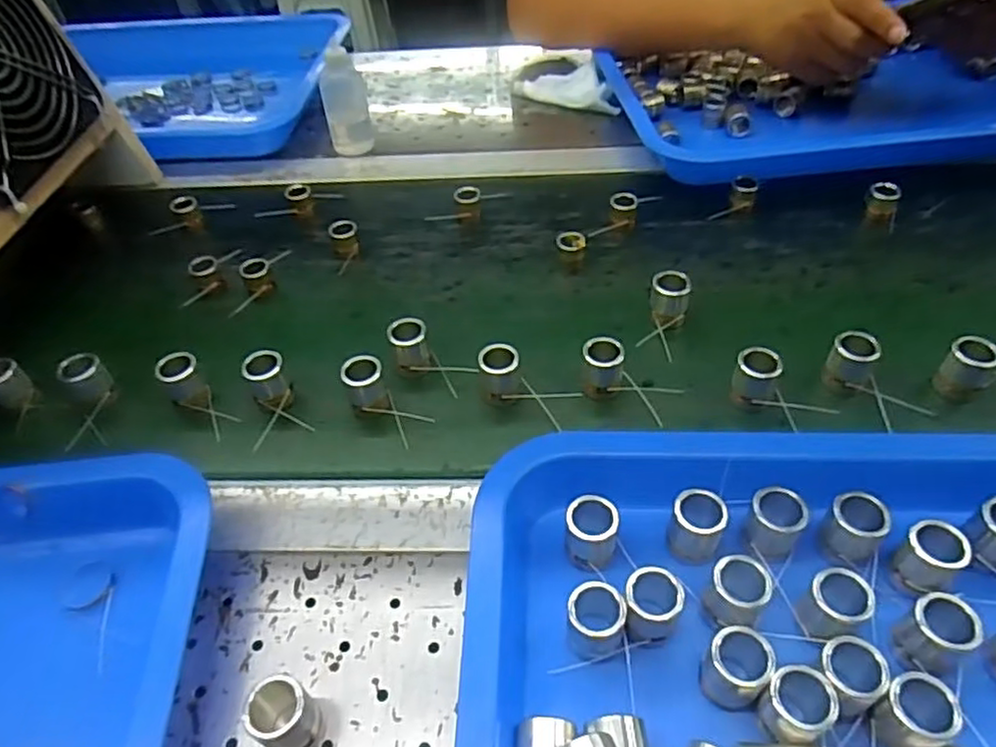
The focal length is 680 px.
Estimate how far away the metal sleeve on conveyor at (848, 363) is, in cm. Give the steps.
Edges: (826, 357), (881, 357)
Real size ≈ 3.1 cm
Apparent size = 881 - 826 = 55 px
Depth = focal length · real size / apparent size = 680 · 3.1 / 55 = 38.3 cm
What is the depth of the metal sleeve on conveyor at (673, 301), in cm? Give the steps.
Edges: (670, 269), (670, 326)
Real size ≈ 3.6 cm
Apparent size = 326 - 269 = 57 px
Depth = focal length · real size / apparent size = 680 · 3.6 / 57 = 42.9 cm
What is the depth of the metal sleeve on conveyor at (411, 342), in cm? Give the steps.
Edges: (402, 317), (418, 372)
Real size ≈ 3.4 cm
Apparent size = √((418 - 402)² + (372 - 317)²) = 57 px
Depth = focal length · real size / apparent size = 680 · 3.4 / 57 = 40.6 cm
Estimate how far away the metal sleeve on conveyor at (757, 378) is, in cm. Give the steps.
Edges: (754, 346), (754, 403)
Real size ≈ 3.2 cm
Apparent size = 403 - 346 = 57 px
Depth = focal length · real size / apparent size = 680 · 3.2 / 57 = 38.2 cm
